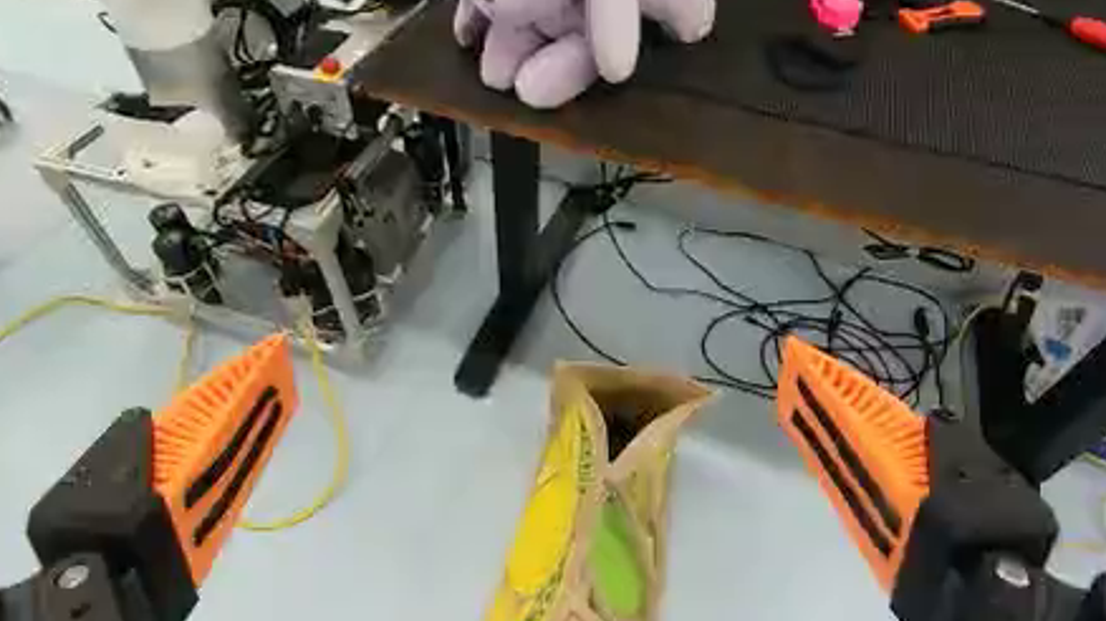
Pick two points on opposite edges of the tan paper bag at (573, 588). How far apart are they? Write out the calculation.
Physical size ≈ 20.5 cm
Endpoints: (504, 575), (658, 604)
Size in the image = sqrt((658 - 504)^2 + (604 - 575)^2) = 157 px
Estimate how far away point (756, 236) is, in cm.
135.9
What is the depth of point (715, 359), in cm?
113.6
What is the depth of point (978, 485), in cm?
11.9
